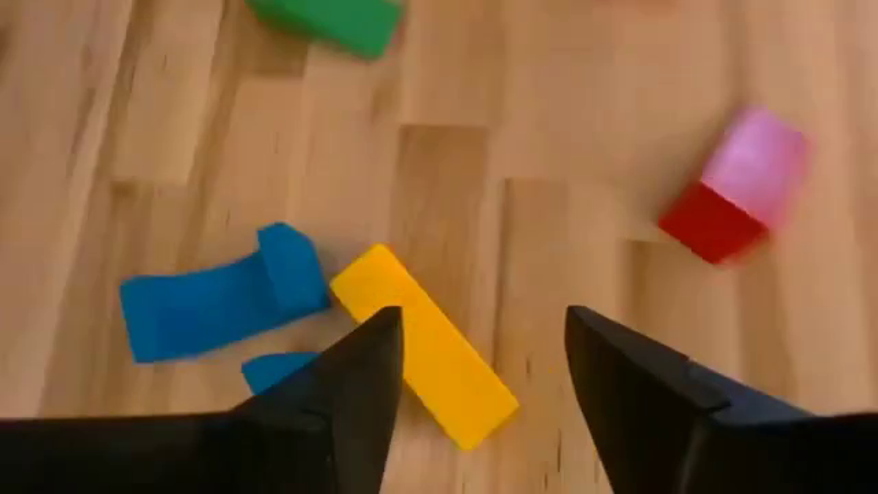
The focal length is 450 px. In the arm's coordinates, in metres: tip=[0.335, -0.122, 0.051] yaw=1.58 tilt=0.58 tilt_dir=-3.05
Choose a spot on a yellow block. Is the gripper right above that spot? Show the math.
Yellow block: pixel (456, 383)
Spot straight below the gripper: (484, 331)
Offset right in the image ≈ -0.010 m
Offset up in the image ≈ -0.017 m
Image right, in the arm's axes = (cos(yaw), sin(yaw)) = (cos(1.58), sin(1.58)) = (-0.009, 1.000)
Image up, in the arm's axes = (-sin(yaw), cos(yaw)) = (-1.000, -0.009)
Move = offset right × image right + offset up × image up = -0.010 × (-0.009, 1.000) + (-0.017) × (-1.000, -0.009) = (0.017, -0.010) m
Goal = tip + move = (0.335, -0.122) + (0.017, -0.010) = (0.352, -0.132) m
Length of the move = √(0.017² + (-0.010)²) = 0.01972 m
Lined up (within 0.02 m)? 0.01972 < 0.02, so yes
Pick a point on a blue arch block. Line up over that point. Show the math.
Blue arch block: pixel (196, 310)
Spot straight below the gripper: (484, 331)
Offset right in the image ≈ -0.105 m
Offset up in the image ≈ 0.007 m
Image right, in the arm's axes = (cos(yaw), sin(yaw)) = (cos(1.58), sin(1.58)) = (-0.009, 1.000)
Image up, in the arm's axes = (-sin(yaw), cos(yaw)) = (-1.000, -0.009)
Move = offset right × image right + offset up × image up = -0.105 × (-0.009, 1.000) + 0.007 × (-1.000, -0.009) = (-0.006, -0.105) m
Goal = tip + move = (0.335, -0.122) + (-0.006, -0.105) = (0.329, -0.227) m
Length of the move = √((-0.006)² + (-0.105)²) = 0.105 m
Lined up to begin with (within 0.02 m)? 0.105 ≥ 0.02, so no
